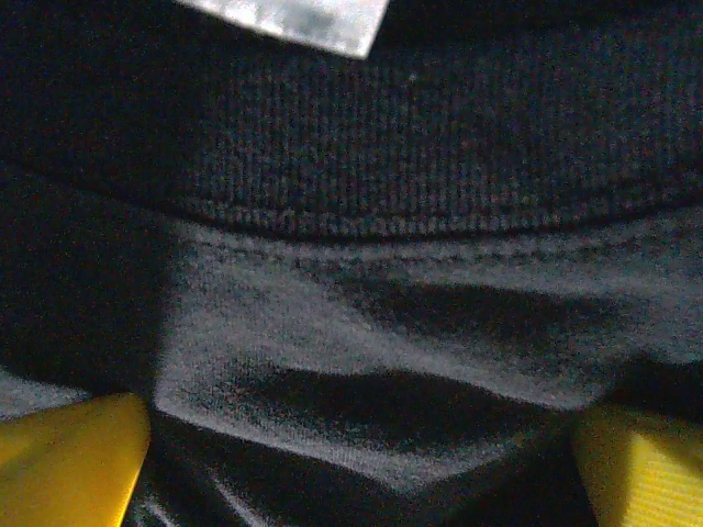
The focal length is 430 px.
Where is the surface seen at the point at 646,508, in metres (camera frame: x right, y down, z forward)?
(0.049, 0.041, 0.070)

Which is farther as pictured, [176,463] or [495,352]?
[176,463]

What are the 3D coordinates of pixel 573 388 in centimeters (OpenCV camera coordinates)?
(4.3, 2.4, 8.2)

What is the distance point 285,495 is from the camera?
0.336 ft

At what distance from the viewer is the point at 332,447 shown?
3.51 inches

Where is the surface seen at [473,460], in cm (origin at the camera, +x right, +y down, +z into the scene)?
(2.5, 4.1, 8.8)

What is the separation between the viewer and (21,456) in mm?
66

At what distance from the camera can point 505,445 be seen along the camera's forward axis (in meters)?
0.088

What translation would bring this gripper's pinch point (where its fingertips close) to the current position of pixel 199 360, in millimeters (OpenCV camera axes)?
(-32, -14, -7)

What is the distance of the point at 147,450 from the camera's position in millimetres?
96

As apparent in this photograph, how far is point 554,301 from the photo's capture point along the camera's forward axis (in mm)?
74

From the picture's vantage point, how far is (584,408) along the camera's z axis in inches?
3.38

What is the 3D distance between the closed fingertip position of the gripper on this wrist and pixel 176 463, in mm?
47

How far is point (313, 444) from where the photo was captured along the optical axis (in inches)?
3.52

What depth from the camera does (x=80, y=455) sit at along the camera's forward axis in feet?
0.240

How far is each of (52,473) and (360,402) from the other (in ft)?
0.182

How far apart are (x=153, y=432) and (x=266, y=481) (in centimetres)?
2.9

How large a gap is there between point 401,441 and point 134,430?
56 mm

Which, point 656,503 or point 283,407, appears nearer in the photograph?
point 656,503

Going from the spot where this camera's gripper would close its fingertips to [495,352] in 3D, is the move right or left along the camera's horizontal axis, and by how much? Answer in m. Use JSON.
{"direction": "right", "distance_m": 0.026}

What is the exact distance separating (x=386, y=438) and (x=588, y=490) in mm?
43

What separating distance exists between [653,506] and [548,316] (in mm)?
34

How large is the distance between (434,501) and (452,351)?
42 mm
